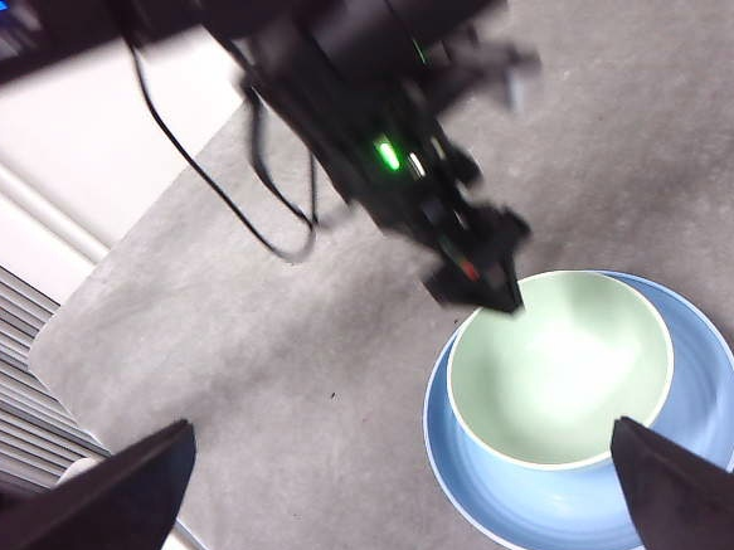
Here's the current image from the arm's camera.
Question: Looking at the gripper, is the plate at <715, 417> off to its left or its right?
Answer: right

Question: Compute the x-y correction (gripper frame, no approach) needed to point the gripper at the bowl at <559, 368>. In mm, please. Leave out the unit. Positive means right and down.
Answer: [110, 117]

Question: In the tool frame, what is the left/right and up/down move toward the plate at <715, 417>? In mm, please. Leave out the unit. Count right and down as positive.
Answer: [184, 114]

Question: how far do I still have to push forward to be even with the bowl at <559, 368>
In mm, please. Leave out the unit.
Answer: 252

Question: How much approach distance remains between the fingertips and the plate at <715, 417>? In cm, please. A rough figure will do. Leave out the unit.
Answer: 18

